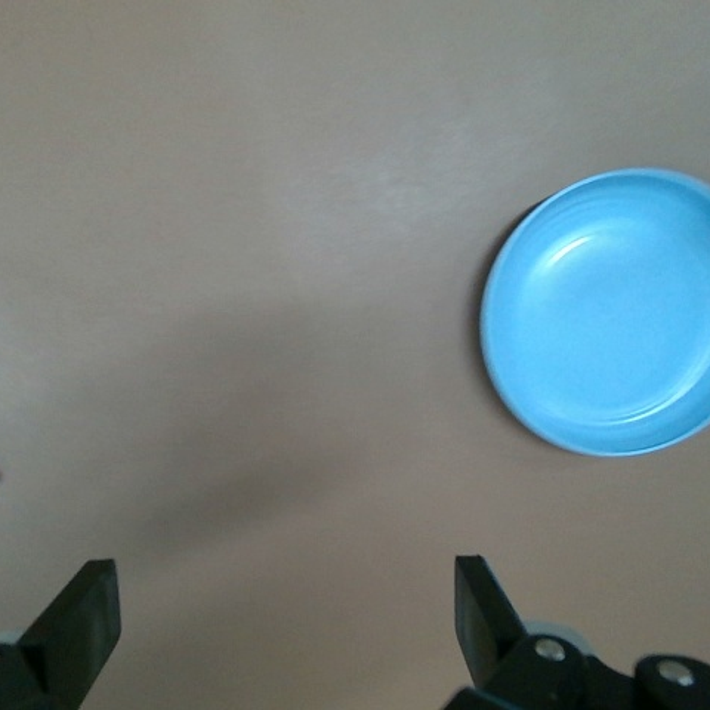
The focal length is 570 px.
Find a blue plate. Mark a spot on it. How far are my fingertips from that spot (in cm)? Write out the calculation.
Where the fingertips would meet: at (287, 565), depth ≈ 16.4 cm
Blue plate: at (626, 317), depth ≈ 41.0 cm
Ahead = object depth − fingertip depth = 41.0 − 16.4 = 24.6 cm
Right of the fingertips ≈ 22.8 cm
Down from the fingertips ≈ -8.9 cm
Distance = √(ahead² + right² + down²) = √(24.6² + 22.8² + (-8.9)²) = 34.7 cm
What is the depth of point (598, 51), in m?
0.390
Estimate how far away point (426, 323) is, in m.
0.415
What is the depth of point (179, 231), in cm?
40.4
